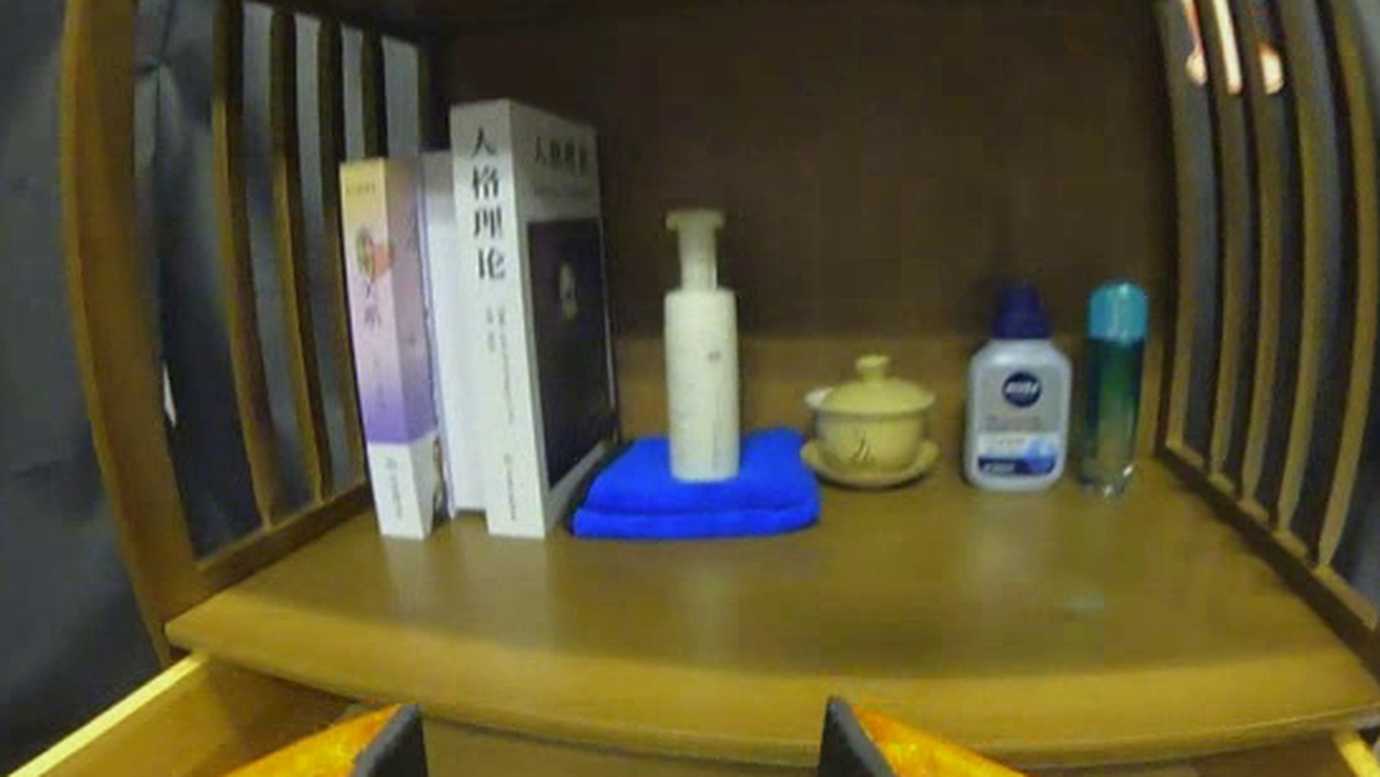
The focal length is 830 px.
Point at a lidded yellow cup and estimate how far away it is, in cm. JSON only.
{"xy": [872, 421], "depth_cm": 47.9}
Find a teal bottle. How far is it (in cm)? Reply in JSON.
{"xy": [1117, 388], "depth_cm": 43.6}
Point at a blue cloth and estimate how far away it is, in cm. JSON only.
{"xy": [700, 509], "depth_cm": 44.5}
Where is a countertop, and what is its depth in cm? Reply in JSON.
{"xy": [771, 623], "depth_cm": 33.8}
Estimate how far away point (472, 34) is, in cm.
56.4
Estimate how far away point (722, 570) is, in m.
0.395
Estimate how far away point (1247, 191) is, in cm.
35.6
